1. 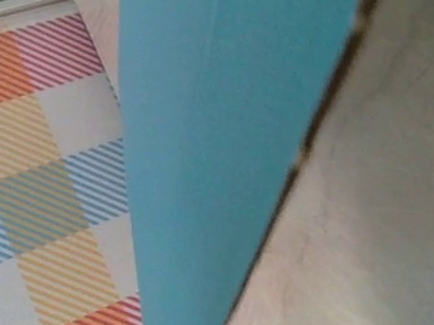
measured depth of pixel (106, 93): 26.4 in.
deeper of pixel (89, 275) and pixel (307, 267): Pixel (89, 275).
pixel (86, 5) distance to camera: 23.9 in.
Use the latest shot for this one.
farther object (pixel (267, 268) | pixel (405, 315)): Pixel (267, 268).
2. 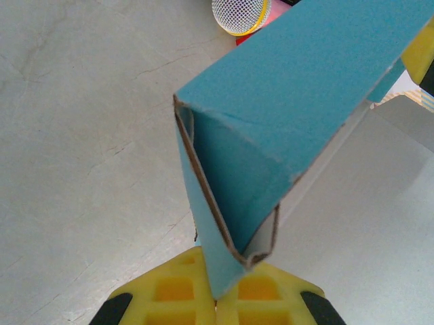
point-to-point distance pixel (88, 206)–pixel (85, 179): 0.7 in.
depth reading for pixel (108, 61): 7.4 in.
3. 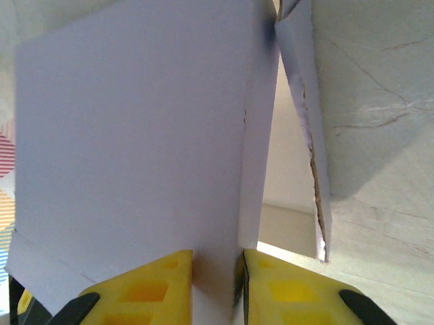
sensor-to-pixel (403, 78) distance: 3.8 in.
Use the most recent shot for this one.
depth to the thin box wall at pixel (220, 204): 3.3 in.
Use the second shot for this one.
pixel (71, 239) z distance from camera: 6.8 in.
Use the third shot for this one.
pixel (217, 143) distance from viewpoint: 3.2 in.
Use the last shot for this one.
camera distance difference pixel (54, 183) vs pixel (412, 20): 2.6 in.
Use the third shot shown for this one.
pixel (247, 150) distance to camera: 3.2 in.
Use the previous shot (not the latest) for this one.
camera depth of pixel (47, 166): 6.5 in.
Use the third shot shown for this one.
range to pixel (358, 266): 7.8 in.
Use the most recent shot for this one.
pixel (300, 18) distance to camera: 3.5 in.
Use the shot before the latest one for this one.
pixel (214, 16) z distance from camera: 10.2 in.
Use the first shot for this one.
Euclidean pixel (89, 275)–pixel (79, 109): 7.7 in.
